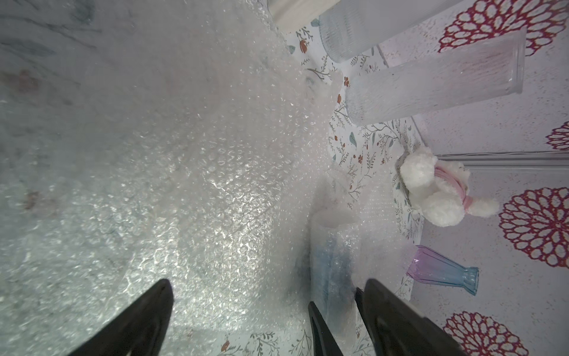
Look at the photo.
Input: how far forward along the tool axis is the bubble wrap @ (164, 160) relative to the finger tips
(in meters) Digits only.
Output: 0.102
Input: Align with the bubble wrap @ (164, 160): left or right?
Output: left
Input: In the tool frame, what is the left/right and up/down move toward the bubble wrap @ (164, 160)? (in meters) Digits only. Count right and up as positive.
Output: [-0.094, 0.020]
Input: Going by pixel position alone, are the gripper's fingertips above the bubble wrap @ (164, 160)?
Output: no
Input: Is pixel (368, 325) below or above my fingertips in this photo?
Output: below
